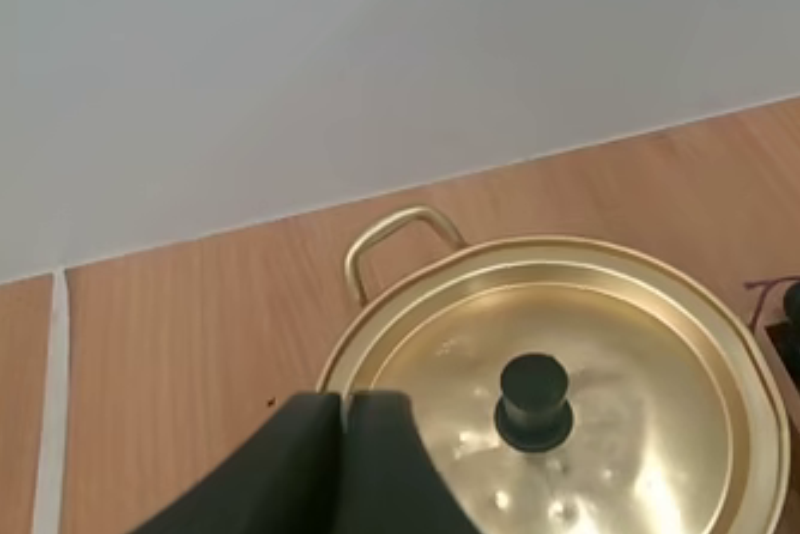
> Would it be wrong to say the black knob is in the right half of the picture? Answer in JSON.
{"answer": "no"}
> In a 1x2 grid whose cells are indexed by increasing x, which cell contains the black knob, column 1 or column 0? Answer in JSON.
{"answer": "column 1"}
